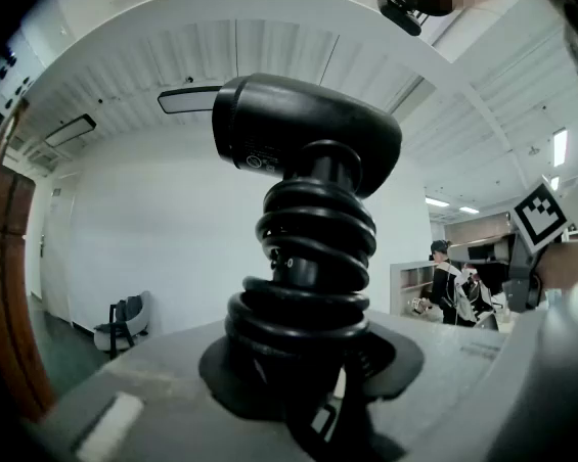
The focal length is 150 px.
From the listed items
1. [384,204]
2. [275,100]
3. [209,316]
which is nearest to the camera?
[275,100]

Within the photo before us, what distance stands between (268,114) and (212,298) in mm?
1414

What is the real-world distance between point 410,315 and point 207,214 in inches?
92.52

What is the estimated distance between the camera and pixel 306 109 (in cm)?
8.2

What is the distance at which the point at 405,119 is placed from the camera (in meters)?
1.04

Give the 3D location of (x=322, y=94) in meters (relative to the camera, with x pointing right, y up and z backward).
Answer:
(0.021, 0.091, -0.080)

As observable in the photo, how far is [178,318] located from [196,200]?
104.1cm

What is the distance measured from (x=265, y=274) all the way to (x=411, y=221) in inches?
70.77

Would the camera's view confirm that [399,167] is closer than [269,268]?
No

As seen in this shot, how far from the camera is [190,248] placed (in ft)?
3.98

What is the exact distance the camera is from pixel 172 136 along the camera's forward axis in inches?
52.18

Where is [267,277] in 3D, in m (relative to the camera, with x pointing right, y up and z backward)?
(-0.183, -0.393, -1.276)

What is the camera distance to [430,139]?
1.19 meters

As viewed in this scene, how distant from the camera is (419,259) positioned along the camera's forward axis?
1.51m

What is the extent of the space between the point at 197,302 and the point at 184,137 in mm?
1636

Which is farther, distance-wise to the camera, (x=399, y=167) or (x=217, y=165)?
(x=399, y=167)

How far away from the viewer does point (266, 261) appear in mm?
1295

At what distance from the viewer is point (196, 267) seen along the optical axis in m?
1.20

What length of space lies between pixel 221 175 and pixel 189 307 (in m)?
1.20

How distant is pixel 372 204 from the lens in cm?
151.7

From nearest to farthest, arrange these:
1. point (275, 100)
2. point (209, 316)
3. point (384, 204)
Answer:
point (275, 100) → point (209, 316) → point (384, 204)

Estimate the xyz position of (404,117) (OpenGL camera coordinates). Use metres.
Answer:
(1.079, 1.090, -1.016)

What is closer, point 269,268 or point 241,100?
point 241,100
